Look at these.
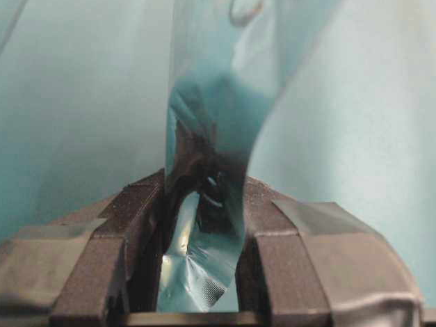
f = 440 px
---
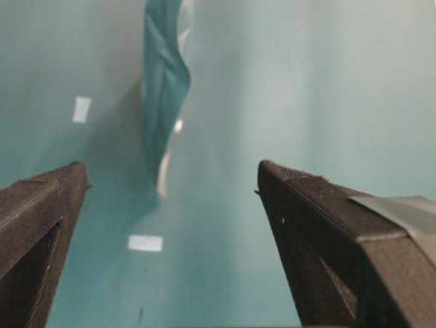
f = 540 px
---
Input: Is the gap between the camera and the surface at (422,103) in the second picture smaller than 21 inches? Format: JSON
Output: {"answer": true}
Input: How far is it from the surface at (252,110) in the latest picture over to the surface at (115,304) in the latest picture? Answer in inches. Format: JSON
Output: {"answer_in": 5.6}
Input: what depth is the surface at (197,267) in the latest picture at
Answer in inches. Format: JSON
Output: {"answer_in": 10.9}
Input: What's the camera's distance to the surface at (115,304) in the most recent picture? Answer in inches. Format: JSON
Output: {"answer_in": 10.2}
